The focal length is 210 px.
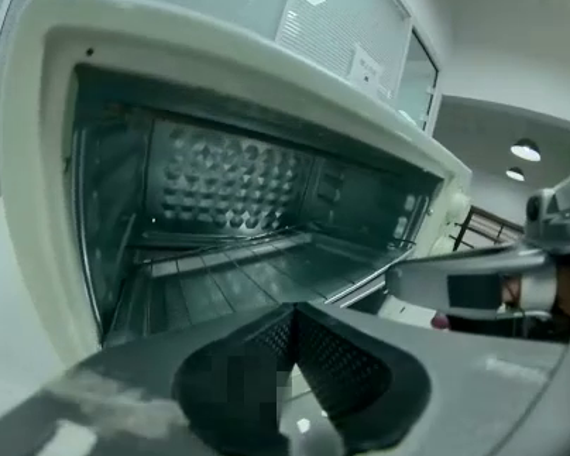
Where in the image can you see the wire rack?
(232, 250)

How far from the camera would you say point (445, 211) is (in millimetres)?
215

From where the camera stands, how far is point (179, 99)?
0.09 metres

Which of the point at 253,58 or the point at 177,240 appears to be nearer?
the point at 253,58

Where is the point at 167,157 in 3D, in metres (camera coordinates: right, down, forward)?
(-0.170, -0.097, 0.270)

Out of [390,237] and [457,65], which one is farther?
[457,65]

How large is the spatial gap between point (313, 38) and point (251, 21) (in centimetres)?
34.0

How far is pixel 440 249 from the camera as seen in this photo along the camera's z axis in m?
0.23

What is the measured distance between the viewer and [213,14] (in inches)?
20.86

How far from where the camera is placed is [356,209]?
1.040 feet

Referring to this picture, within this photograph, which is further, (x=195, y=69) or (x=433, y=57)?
(x=433, y=57)

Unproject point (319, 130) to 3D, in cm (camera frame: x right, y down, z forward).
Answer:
(2.1, -5.9, 11.9)

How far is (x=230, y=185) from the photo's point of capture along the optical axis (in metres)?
0.34

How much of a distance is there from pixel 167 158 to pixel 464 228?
2499 mm

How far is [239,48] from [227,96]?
0.077 feet

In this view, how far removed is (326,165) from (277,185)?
0.10 m

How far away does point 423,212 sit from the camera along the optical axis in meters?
0.23

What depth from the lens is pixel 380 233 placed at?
0.28m
